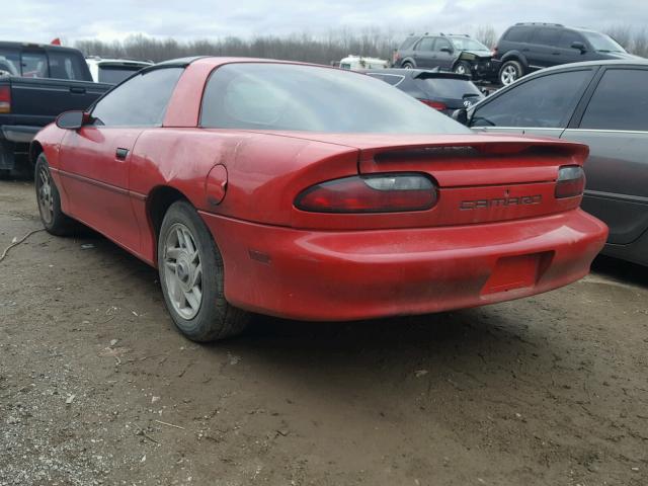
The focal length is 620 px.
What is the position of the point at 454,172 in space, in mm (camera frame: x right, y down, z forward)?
(504, -273, 2416)

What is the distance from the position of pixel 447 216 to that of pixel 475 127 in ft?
10.7

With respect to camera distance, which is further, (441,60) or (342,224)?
(441,60)

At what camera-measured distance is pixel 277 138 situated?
8.23 feet

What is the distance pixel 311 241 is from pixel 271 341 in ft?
3.10

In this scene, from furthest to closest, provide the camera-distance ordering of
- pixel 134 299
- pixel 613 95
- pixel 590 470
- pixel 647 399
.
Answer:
1. pixel 613 95
2. pixel 134 299
3. pixel 647 399
4. pixel 590 470

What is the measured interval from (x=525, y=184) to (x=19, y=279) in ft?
9.92

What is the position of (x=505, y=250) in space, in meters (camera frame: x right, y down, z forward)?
(0.72, 0.03, 2.47)

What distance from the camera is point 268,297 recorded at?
2.42 metres

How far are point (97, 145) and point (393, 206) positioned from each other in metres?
2.27

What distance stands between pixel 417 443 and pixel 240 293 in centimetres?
91

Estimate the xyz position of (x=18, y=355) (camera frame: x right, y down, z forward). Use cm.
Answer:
(-137, 51, 280)

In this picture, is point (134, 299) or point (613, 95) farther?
point (613, 95)

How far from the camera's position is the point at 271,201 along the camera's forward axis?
91.3 inches

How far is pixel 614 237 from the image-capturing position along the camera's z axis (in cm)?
420

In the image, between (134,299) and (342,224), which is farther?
(134,299)

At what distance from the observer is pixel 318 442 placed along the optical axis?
2229mm

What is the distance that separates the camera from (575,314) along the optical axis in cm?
366

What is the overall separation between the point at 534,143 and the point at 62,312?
2.53 metres

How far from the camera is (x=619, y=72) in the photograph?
4.44 metres

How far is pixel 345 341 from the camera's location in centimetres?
307

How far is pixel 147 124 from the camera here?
11.5 ft

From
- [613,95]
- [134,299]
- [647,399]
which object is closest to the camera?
[647,399]
